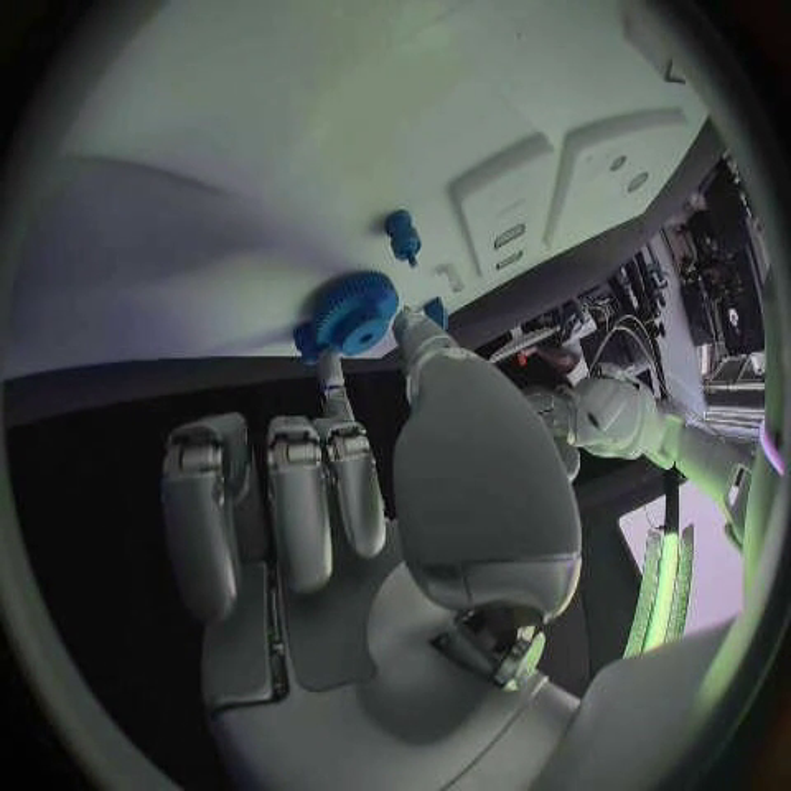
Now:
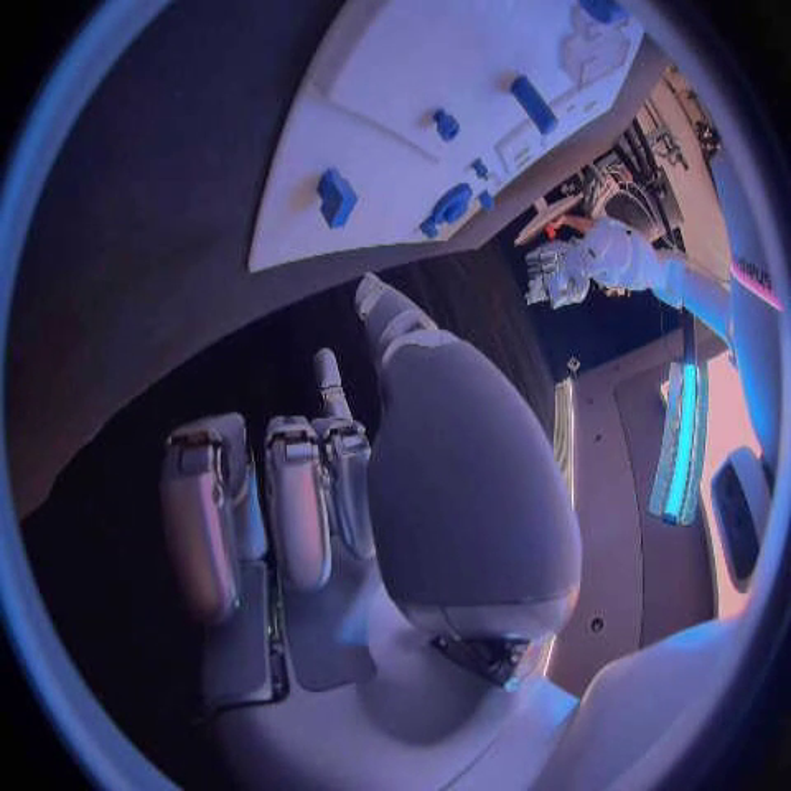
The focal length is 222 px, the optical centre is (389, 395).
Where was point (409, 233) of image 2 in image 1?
[274, 344]
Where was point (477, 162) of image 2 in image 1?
[397, 214]
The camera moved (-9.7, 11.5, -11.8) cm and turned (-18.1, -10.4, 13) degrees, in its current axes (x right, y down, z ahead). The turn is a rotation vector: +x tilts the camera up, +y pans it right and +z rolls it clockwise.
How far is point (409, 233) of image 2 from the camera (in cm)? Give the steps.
Match in image 1: (274, 344)
Lens distortion: too large to triangulate
Depth ≈ 27.2 cm
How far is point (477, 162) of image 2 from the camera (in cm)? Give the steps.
Match in image 1: (397, 214)
Lens distortion: too large to triangulate
Depth ≈ 18.2 cm
